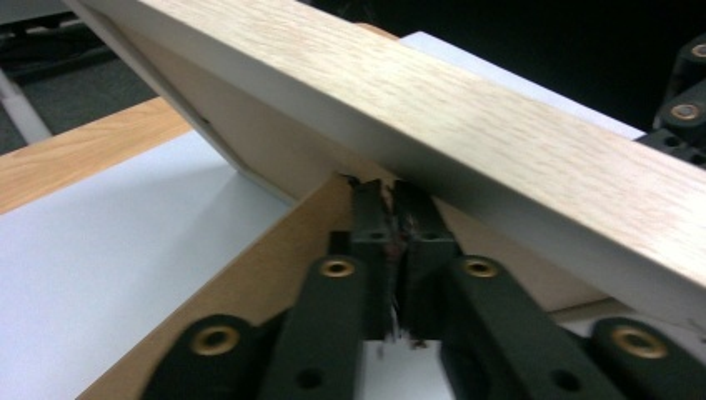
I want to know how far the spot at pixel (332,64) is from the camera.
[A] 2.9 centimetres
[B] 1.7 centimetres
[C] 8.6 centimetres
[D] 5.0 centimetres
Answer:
[C] 8.6 centimetres
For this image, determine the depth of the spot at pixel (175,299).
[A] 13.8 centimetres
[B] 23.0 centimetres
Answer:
[B] 23.0 centimetres
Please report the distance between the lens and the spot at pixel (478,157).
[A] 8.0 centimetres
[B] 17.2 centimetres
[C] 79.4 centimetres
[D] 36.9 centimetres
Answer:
[A] 8.0 centimetres
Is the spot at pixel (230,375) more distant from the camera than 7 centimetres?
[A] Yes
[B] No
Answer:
[B] No
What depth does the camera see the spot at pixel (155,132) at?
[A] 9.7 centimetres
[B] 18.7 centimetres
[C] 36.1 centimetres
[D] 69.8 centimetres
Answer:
[C] 36.1 centimetres
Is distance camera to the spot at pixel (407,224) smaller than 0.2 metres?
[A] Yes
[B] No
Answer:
[A] Yes
